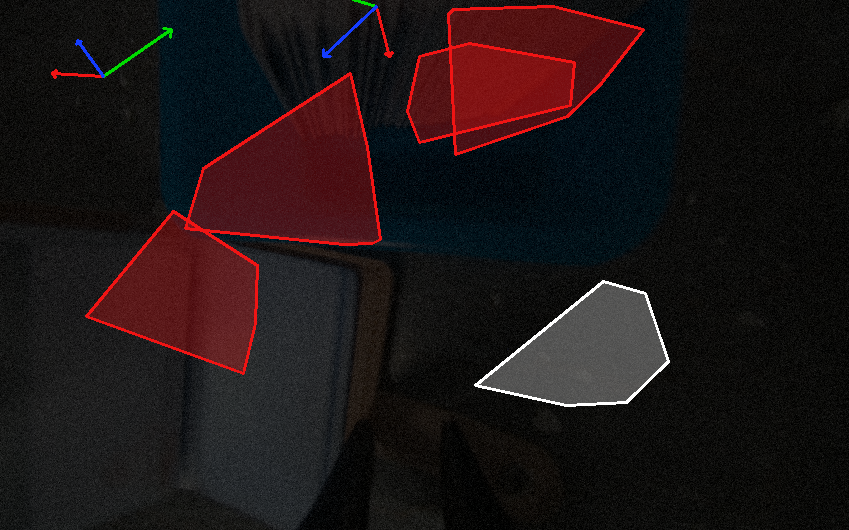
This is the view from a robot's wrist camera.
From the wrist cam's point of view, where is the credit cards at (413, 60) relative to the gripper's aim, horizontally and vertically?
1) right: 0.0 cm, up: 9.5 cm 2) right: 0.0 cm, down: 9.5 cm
1)
